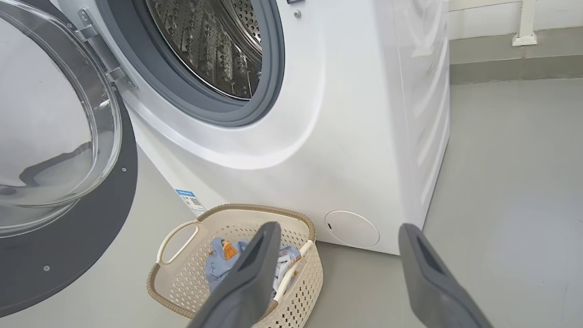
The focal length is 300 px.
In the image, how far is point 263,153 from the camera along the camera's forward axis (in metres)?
0.534

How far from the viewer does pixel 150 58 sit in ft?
1.811

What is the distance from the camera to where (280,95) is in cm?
43.8

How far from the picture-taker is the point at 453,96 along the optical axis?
928 mm

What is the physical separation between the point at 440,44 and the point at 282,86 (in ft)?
1.086

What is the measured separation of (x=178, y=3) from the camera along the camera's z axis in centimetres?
61.0

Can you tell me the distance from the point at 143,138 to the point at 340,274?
481 mm

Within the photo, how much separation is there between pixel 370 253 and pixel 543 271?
0.283 meters

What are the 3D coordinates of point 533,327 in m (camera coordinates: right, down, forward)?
(0.334, 0.226, 0.364)

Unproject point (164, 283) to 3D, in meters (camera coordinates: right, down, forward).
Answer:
(-0.220, 0.210, 0.549)

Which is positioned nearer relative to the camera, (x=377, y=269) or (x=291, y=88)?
(x=291, y=88)

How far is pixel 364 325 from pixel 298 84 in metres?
0.381

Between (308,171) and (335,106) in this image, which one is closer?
(335,106)

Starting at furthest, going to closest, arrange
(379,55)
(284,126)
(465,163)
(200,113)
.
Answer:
(465,163), (200,113), (284,126), (379,55)

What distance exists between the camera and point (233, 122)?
52.2cm

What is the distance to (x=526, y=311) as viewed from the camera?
1.259 feet

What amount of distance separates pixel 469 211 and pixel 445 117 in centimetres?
22.6

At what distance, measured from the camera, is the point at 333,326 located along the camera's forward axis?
18.86 inches

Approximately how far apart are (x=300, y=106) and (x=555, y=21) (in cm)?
108.1

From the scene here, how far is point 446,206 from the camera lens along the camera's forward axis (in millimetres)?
592

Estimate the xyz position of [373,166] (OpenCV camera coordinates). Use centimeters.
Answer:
(11.2, 0.4, 40.9)

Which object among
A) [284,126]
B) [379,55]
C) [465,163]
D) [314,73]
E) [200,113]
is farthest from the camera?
[465,163]

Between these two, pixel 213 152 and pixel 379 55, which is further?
pixel 213 152
